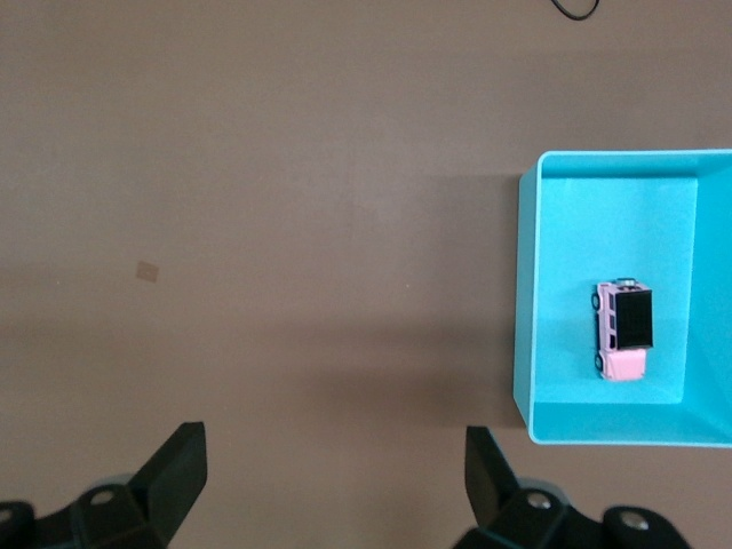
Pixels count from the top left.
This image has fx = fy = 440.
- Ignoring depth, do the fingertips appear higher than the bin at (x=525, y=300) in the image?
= no
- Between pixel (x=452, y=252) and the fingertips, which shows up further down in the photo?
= the fingertips
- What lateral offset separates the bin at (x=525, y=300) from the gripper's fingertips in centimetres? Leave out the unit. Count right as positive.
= 19.9
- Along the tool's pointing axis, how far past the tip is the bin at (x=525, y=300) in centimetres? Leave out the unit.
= 35.7
